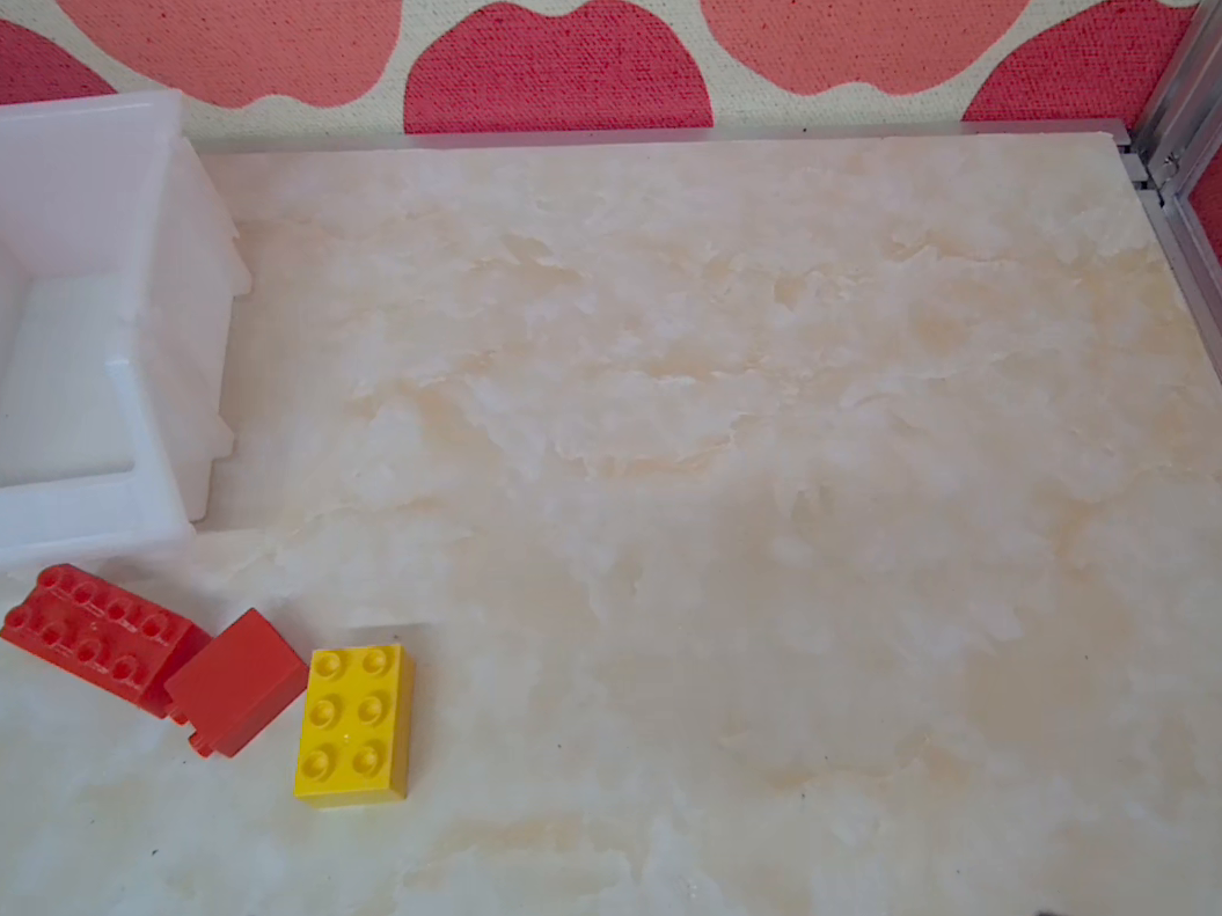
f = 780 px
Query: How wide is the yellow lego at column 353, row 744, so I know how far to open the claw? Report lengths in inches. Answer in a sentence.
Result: The breadth of the yellow lego at column 353, row 744 is about 1.4 in.
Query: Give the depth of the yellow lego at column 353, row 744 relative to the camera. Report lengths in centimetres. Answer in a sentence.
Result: The yellow lego at column 353, row 744 is at a depth of 26.5 cm.
